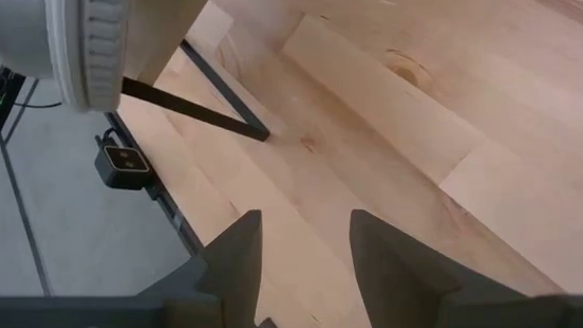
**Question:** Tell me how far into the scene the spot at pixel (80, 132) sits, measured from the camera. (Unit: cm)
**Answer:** About 217.5 cm

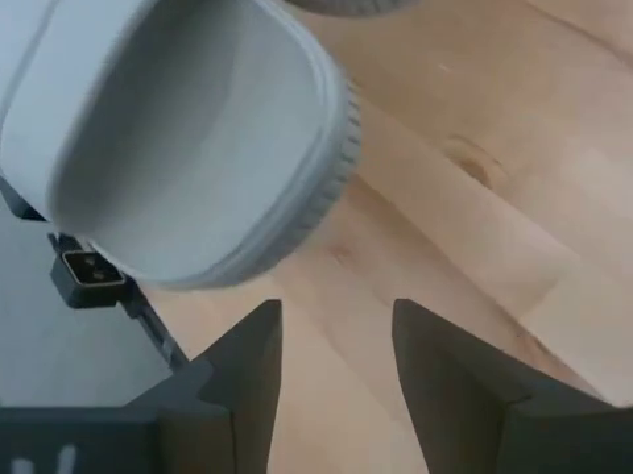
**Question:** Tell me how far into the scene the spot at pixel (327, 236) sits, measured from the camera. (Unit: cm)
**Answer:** About 29.3 cm

